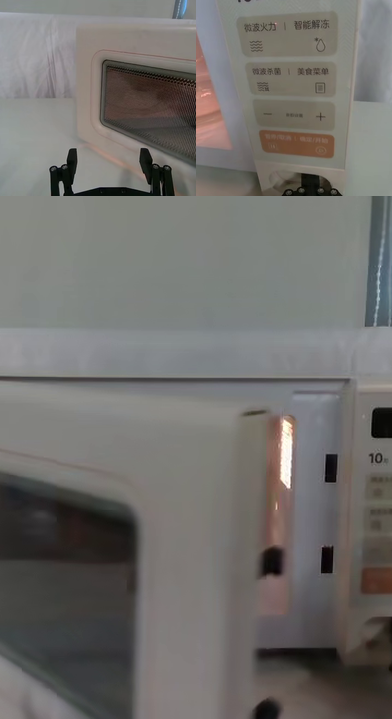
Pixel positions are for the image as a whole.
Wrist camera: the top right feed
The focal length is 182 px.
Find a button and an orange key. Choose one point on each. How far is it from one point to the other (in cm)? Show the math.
Button: pixel (285, 179), depth ≈ 16.8 cm
Orange key: pixel (296, 143), depth ≈ 14.3 cm
Offset in the image plane ≈ 4.0 cm
Depth offset = 16.8 - 14.3 = 2.5 cm
Total distance = √(offset in the image plane² + depth offset²) = √(4.0² + 2.5²) = 4.7 cm
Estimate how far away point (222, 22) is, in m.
0.109
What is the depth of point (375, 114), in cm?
33.7
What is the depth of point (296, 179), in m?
0.166
